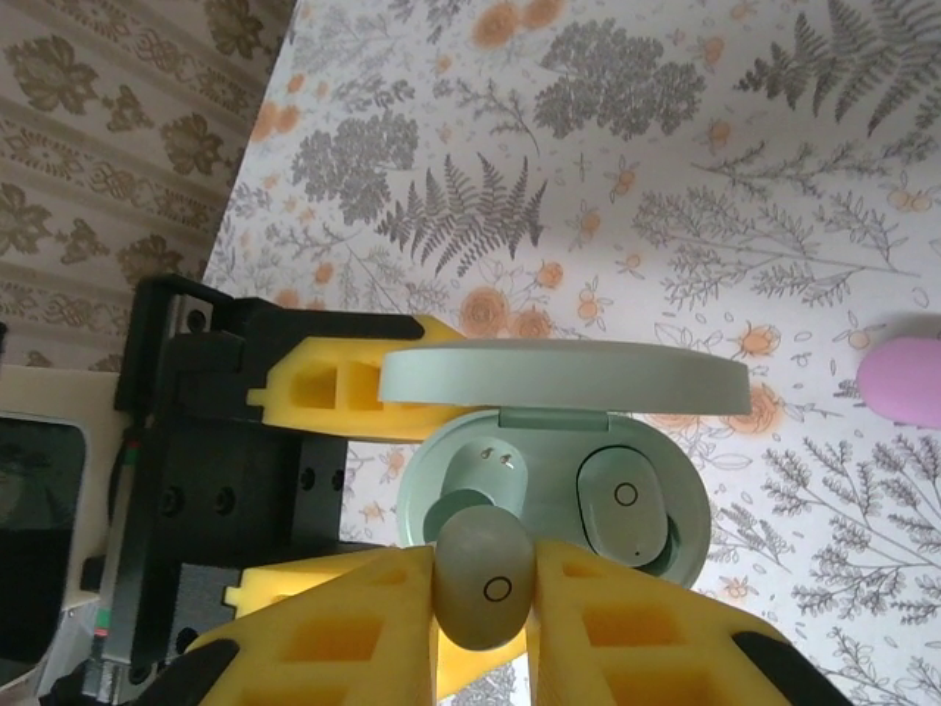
> What would the tiny pale round plastic earbud measure tip to tip? No need to be exact. Use a full sentence.
Measured along its longest side, the tiny pale round plastic earbud is about 0.02 m.
> how wide is the tiny pale round plastic earbud, more than 0.03 m? (yes/no)
No
> Is it the lid or the pink case that's closer to the camera? Use a full sentence.
When the lid and the pink case are compared by distance to the camera, the closer is the lid.
